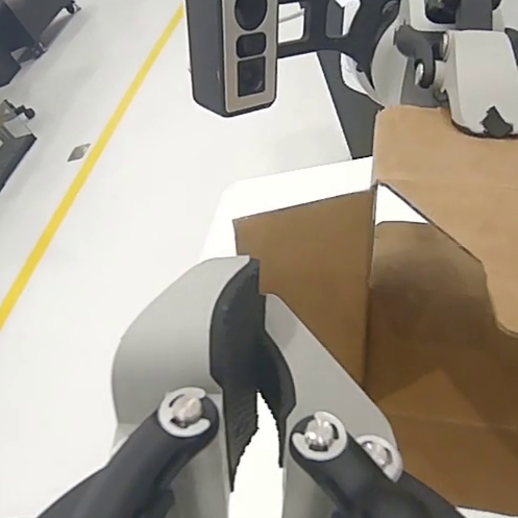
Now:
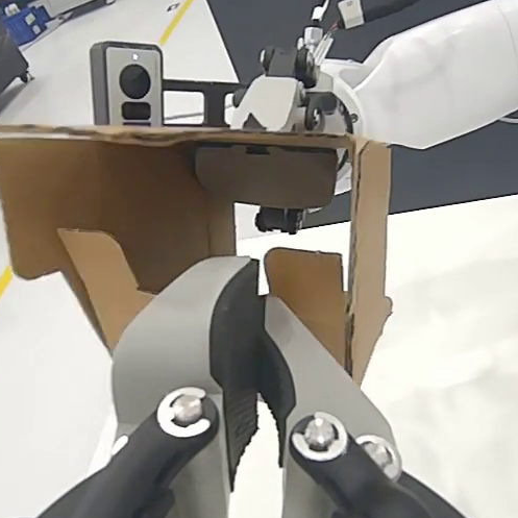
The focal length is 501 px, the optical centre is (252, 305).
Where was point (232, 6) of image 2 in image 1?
out of view
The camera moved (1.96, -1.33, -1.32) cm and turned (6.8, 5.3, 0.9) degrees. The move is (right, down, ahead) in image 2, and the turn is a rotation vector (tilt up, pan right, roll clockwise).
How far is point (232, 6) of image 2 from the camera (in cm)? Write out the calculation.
Match in image 1: out of view, so can't triangulate
Depth ~ 106.0 cm
